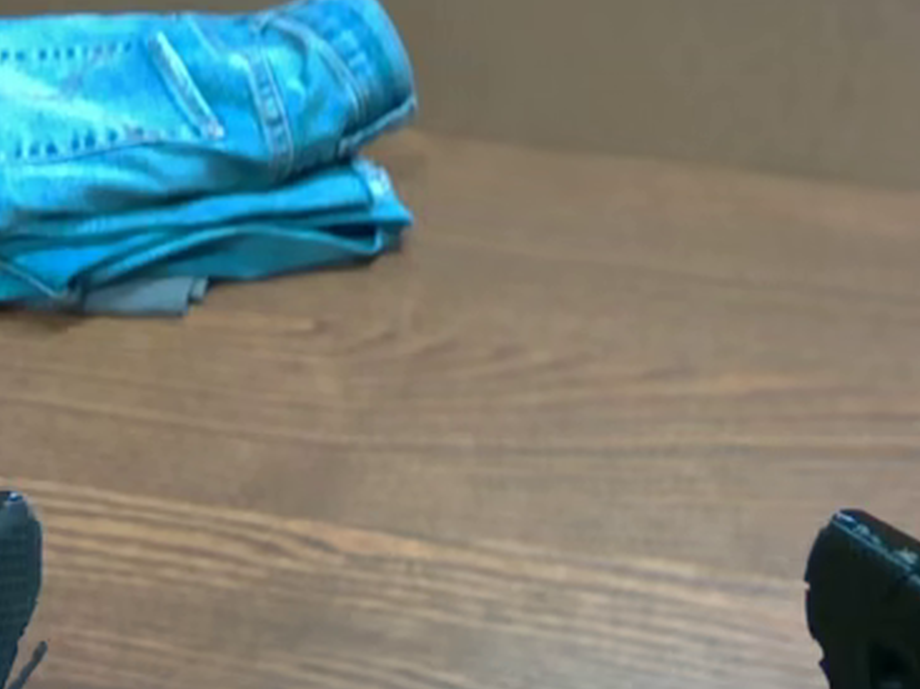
TCP approach distance the jeans at pixel (166, 139) ... 30.2 centimetres
the jeans at pixel (166, 139) lateral displacement from the jaws ... 12.7 centimetres to the left
